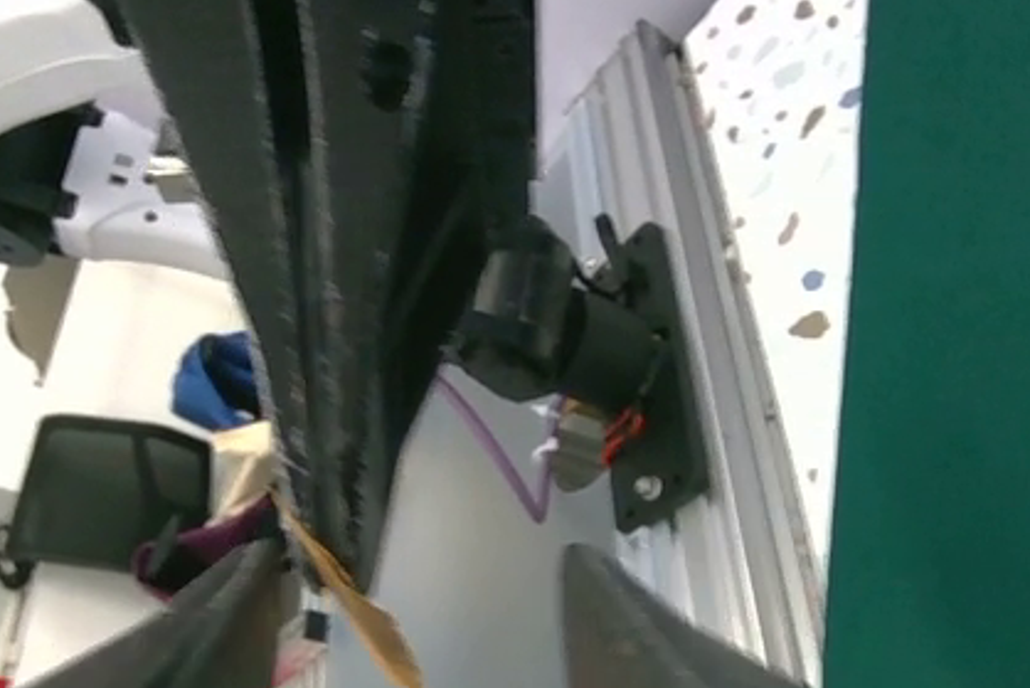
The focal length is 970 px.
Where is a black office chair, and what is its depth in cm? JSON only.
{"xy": [102, 484], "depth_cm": 241.3}
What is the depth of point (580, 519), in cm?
60.8
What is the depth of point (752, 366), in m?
0.51
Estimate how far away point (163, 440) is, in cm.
252.3
